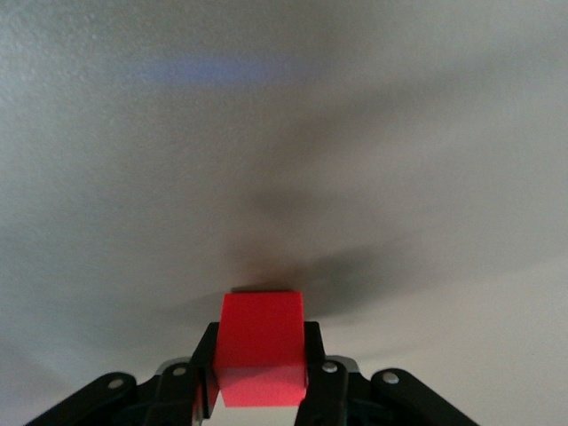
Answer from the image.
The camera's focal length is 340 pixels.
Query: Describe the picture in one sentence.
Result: A wrist camera view shows black gripper fingers with a red block between them, over a plain greyish surface with soft shadows and a faint blue streak.
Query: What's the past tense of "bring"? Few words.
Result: It's "brought".
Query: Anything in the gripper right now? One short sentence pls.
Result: The gripper is holding a red block.
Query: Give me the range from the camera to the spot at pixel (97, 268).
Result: 142 millimeters
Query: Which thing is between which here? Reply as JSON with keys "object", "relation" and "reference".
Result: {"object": "red block", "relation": "between", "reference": "black gripper fingers"}
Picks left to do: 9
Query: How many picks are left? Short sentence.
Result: There are 9 picks left to do.
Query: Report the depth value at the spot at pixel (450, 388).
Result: 211 millimeters
